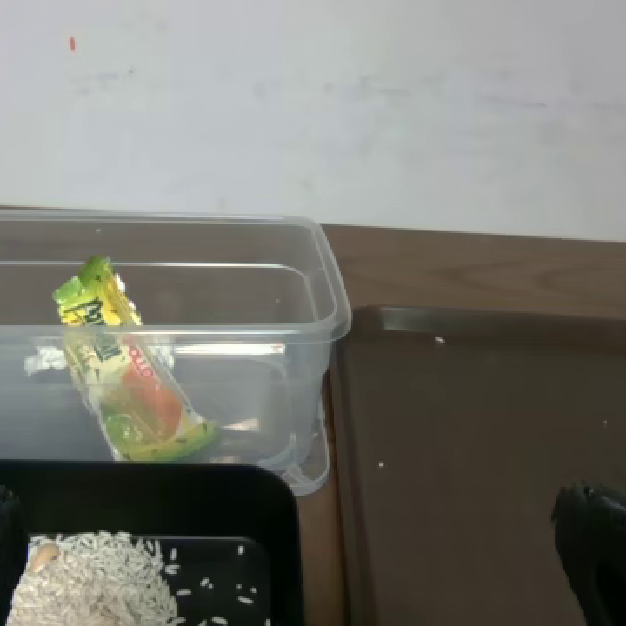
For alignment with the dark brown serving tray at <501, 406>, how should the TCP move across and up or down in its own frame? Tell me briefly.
Shift 14.0 centimetres to the right and 14.5 centimetres down.

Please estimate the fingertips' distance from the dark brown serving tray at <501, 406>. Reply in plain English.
Straight-line range from the fingertips to the dark brown serving tray at <501, 406>: 30.9 centimetres.

